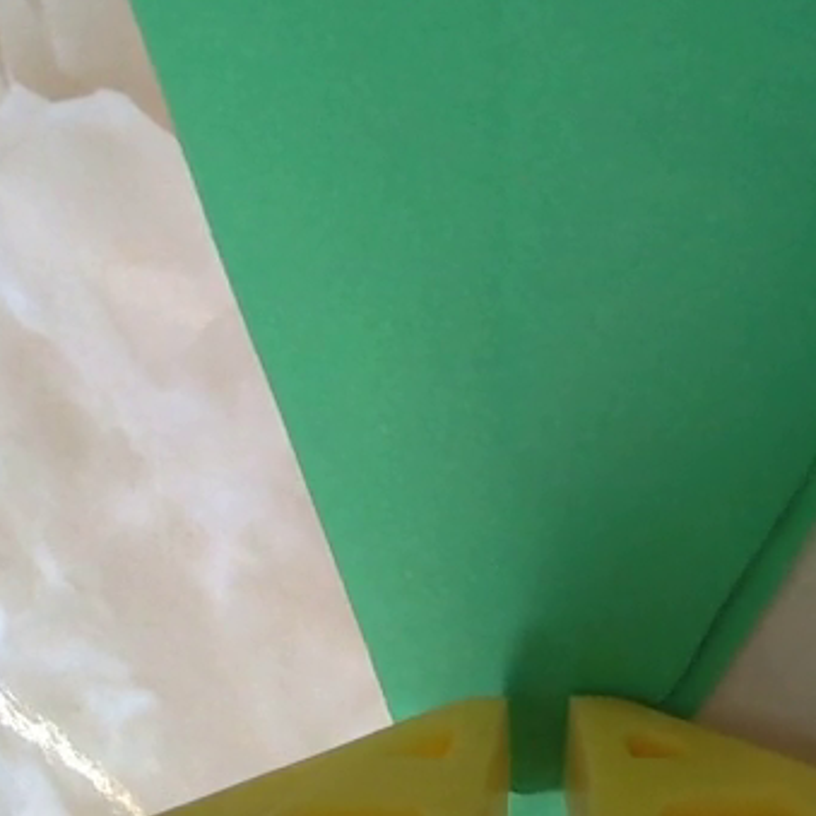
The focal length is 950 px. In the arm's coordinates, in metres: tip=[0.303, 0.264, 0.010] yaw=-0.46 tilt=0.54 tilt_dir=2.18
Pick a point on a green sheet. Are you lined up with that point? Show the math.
Green sheet: at (598, 114)
Spot straight below the gripper: (544, 740)
Offset right in the image ~ 0.006 m
Offset up in the image ~ 0.059 m
Image right, in the arm's axes = (cos(yaw), sin(yaw)) = (cos(-0.46), sin(-0.46)) = (0.896, -0.444)
Image up, in the arm's axes = (-sin(yaw), cos(yaw)) = (0.444, 0.896)
Move = offset right * image right + offset up * image up = 0.006 * (0.896, -0.444) + 0.059 * (0.444, 0.896) = (0.032, 0.050) m
New position = tip + move = (0.303, 0.264) + (0.032, 0.050) = (0.335, 0.314) m
Length of the move = sqrt(0.032**2 + 0.050**2) = 0.059 m
Lined up (within 0.02 m)? 0.059 >= 0.02, so no
